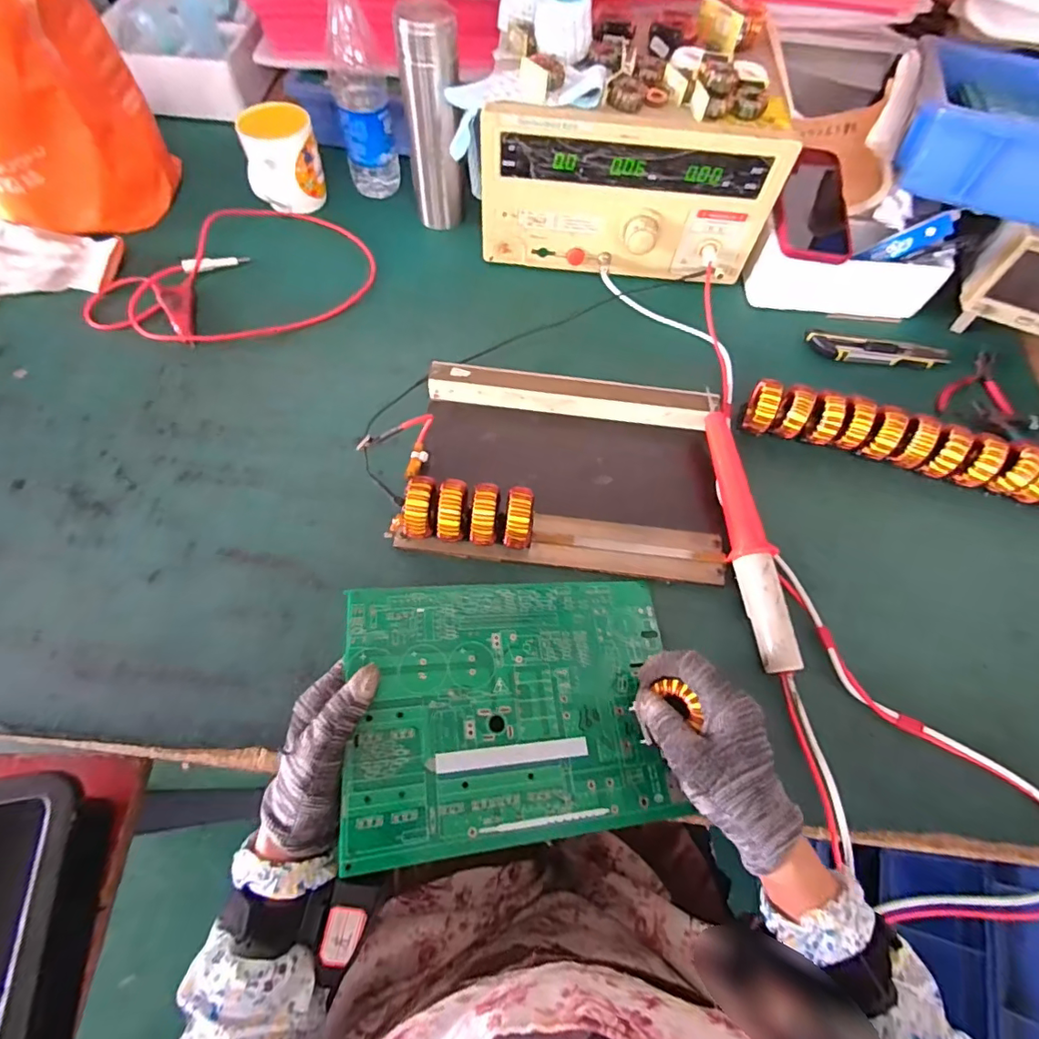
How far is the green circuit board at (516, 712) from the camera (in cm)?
38.1
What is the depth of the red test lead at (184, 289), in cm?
59.2
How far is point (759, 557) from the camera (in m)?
0.453
